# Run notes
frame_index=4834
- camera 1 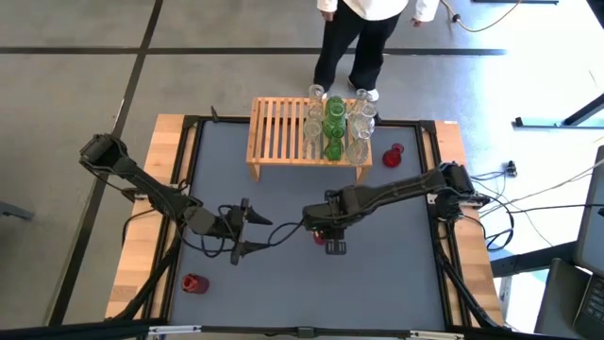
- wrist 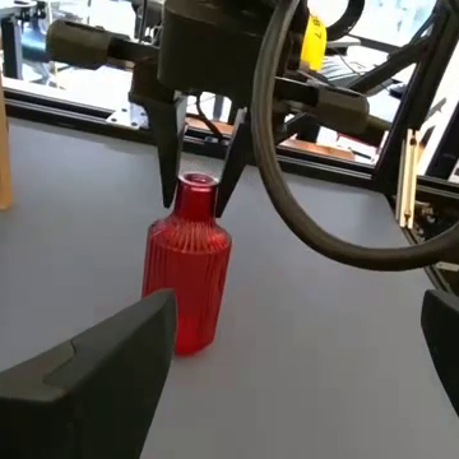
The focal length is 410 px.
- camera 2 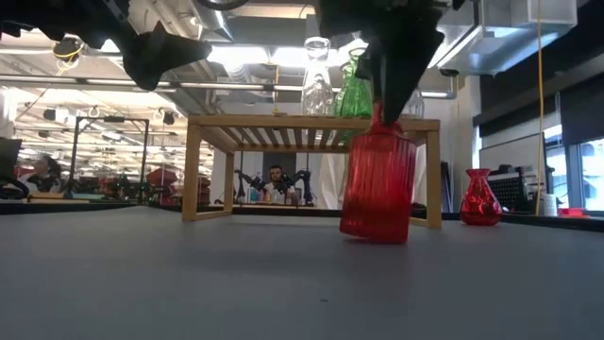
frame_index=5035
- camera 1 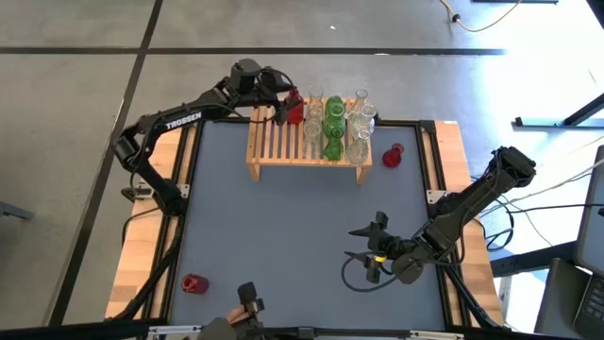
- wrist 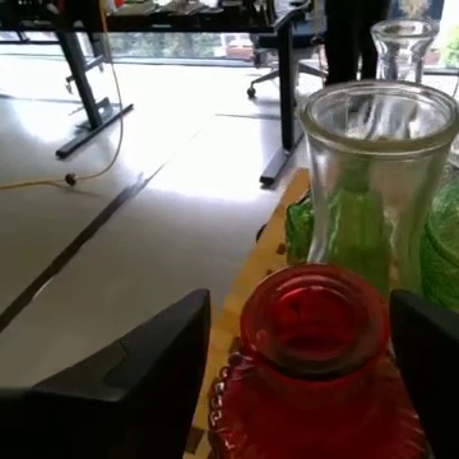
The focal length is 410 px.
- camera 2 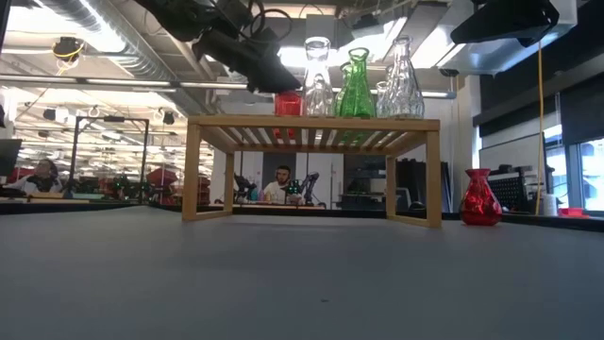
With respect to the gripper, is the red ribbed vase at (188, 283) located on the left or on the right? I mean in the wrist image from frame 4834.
Going by the photo, left.
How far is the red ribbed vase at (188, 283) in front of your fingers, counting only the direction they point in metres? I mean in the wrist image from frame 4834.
About 0.151 m along the axis.
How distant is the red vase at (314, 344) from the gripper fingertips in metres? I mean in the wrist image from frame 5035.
roughly 0.021 m
